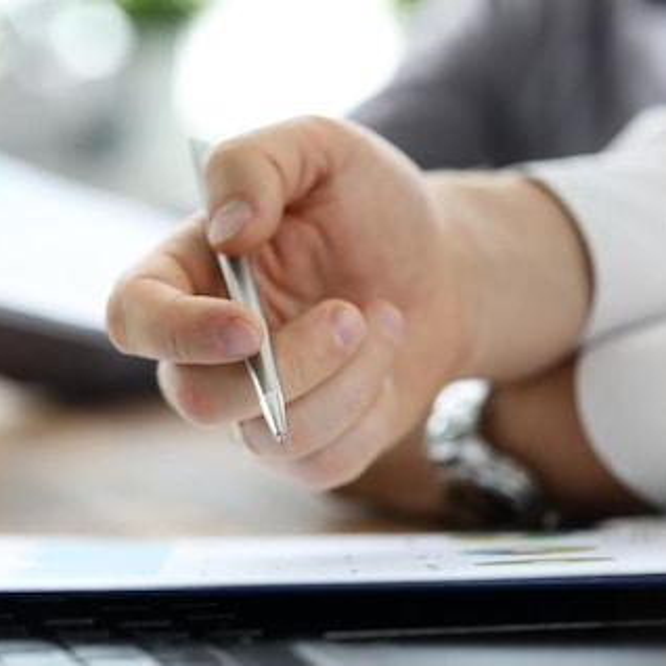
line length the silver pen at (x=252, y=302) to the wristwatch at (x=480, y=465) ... 18 centimeters
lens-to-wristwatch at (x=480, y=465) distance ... 85 centimeters
